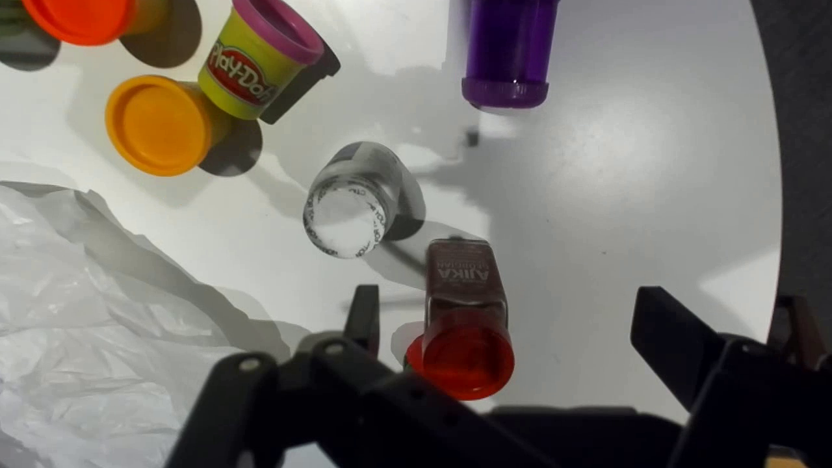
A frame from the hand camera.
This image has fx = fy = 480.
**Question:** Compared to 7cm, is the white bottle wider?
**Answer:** No

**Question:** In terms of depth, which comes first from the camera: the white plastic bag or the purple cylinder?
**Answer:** purple cylinder

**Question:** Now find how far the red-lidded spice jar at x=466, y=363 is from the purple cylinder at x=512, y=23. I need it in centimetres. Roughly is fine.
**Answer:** 17

